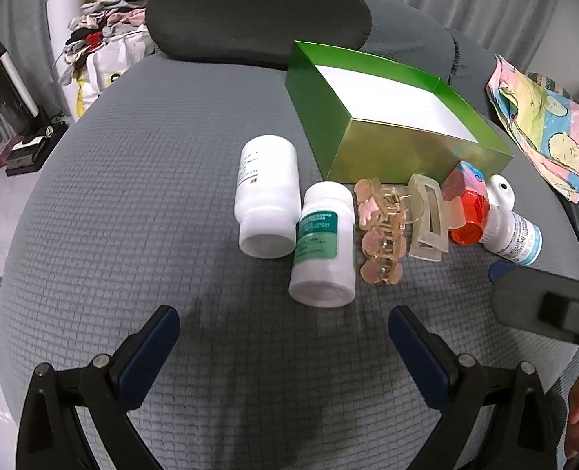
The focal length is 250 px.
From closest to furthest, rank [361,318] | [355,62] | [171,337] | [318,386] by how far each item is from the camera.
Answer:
1. [171,337]
2. [318,386]
3. [361,318]
4. [355,62]

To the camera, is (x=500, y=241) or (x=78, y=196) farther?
(x=500, y=241)

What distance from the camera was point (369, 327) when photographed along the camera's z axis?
152 mm

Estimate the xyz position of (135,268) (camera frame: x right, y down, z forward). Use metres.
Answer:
(-0.103, 0.022, 0.144)

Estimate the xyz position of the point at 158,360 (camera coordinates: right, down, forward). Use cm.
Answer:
(-5.1, 4.9, 7.8)

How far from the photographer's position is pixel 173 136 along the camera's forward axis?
218 millimetres

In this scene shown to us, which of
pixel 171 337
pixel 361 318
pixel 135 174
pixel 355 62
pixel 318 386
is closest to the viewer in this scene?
pixel 171 337

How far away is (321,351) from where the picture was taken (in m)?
0.139

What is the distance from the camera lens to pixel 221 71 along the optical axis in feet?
1.029

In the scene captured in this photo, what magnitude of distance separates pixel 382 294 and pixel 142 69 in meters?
0.468

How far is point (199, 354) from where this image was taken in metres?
0.125

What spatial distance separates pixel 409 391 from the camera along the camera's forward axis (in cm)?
12.9

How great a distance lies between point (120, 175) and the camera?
183 mm

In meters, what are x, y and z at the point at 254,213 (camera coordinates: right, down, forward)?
(-0.021, -0.013, 0.147)

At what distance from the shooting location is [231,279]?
15.4 cm

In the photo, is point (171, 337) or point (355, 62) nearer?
point (171, 337)

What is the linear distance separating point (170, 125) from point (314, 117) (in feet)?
0.496

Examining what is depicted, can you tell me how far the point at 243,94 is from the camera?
0.924 feet

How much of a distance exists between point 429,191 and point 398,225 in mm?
73

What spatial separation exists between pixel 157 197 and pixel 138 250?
4.8 cm

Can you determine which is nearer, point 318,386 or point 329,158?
point 318,386

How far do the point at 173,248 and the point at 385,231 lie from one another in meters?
0.150

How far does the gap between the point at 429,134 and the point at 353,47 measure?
25.0cm
